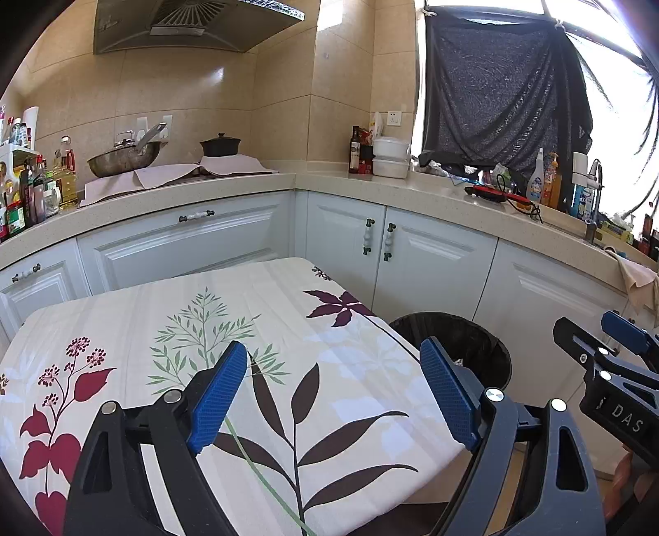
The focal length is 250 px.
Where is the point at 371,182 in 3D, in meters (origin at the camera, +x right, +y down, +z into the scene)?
(0.124, -0.250, 0.709)

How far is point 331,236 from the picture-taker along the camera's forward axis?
35.48 inches

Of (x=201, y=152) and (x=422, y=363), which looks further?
(x=201, y=152)

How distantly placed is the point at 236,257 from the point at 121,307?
0.513m

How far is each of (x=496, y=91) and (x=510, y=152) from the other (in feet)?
1.065

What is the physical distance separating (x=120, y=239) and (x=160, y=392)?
535 mm

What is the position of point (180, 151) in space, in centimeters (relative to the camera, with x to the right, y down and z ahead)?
(-73.3, -57.8, 99.3)

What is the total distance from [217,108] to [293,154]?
53.6 cm

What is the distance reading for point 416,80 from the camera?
98.0cm

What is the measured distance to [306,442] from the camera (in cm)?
19.9

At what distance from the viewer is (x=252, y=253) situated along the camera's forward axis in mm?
902

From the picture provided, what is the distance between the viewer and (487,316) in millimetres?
590

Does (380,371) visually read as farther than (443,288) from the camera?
No

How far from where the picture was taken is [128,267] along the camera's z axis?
1.844 feet

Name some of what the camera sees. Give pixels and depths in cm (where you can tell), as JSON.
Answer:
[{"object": "floral tablecloth", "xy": [262, 312], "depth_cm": 39.2}, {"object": "black pot", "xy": [220, 145], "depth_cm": 89.7}, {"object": "wok", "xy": [123, 158]}]

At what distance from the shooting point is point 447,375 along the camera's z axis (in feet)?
0.274

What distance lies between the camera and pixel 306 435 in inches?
8.11

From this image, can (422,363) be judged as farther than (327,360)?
No
